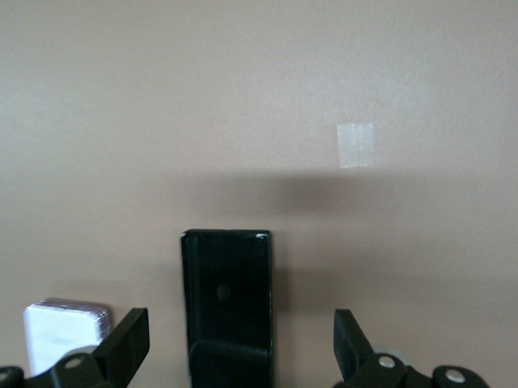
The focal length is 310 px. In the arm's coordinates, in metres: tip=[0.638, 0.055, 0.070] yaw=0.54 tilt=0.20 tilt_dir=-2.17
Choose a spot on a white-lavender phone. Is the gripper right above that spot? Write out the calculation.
White-lavender phone: at (64, 327)
Going straight down, the gripper lands at: (265, 265)
Offset right in the picture ≈ -0.182 m
Offset up in the picture ≈ -0.069 m
Picture right, in the arm's axes = (cos(yaw), sin(yaw)) = (cos(0.54), sin(0.54)) = (0.858, 0.514)
Picture up, in the arm's axes = (-sin(yaw), cos(yaw)) = (-0.514, 0.858)
Move = offset right × picture right + offset up × picture up = -0.182 × (0.858, 0.514) + (-0.069) × (-0.514, 0.858) = (-0.121, -0.153) m
Target = tip + move = (0.638, 0.055) + (-0.121, -0.153) = (0.517, -0.098) m
Length of the move = √((-0.121)² + (-0.153)²) = 0.195 m
Lined up (within 0.02 m)? 0.195 ≥ 0.02, so no
